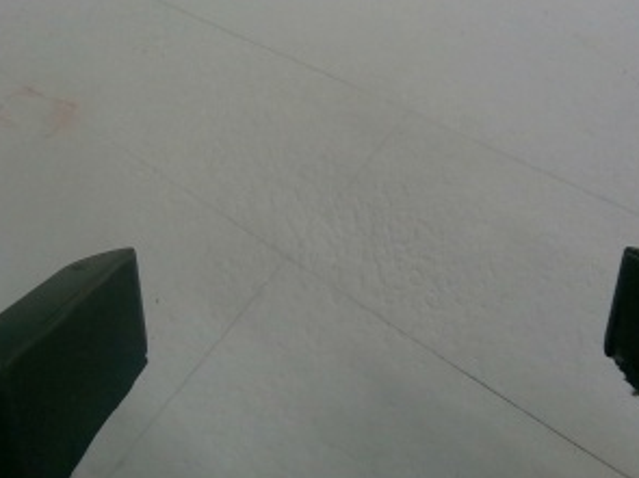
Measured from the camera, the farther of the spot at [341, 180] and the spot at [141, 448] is the spot at [341, 180].
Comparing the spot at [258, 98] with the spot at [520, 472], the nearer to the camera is the spot at [520, 472].
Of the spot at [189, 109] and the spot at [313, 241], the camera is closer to the spot at [313, 241].
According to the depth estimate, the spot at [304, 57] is 25 centimetres from the camera.
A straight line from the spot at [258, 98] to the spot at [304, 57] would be 4 centimetres long.
